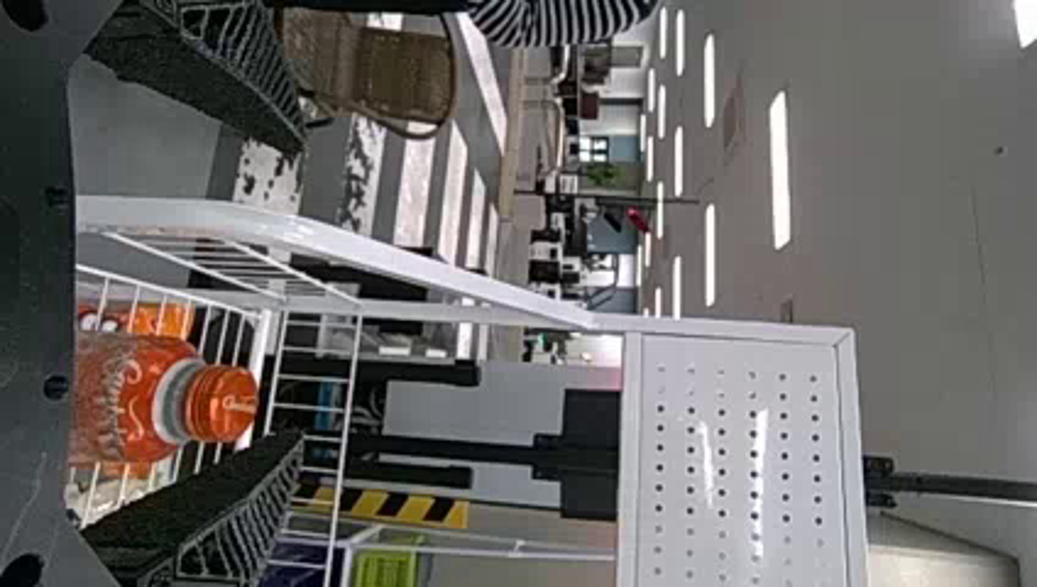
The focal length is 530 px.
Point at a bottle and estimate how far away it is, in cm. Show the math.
Pixel: (160, 399)
Opposite edges: (162, 338), (162, 458)
Apparent span = 458 - 338 = 120 px
Real span ≈ 5.9 cm
Depth = focal length · real span / apparent span = 530 · 5.9 / 120 = 26.1 cm
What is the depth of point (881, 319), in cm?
270.6
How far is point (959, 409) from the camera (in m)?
2.114
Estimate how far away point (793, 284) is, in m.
3.786
